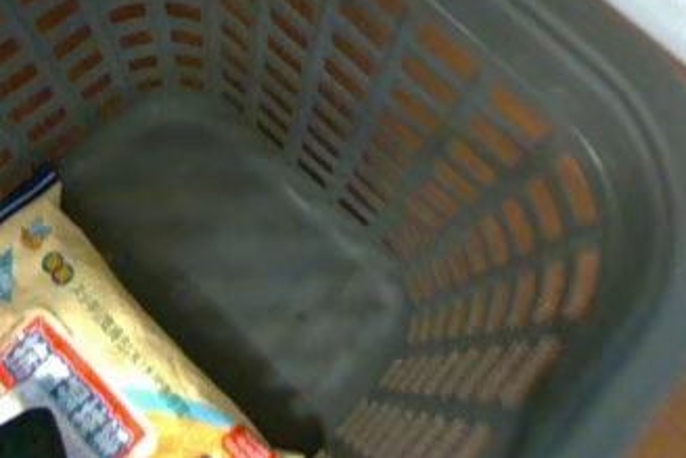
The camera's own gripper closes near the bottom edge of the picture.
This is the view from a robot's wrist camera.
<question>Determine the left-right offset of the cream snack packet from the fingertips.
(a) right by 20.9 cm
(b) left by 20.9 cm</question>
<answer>(b) left by 20.9 cm</answer>
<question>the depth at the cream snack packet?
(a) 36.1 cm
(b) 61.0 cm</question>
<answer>(a) 36.1 cm</answer>
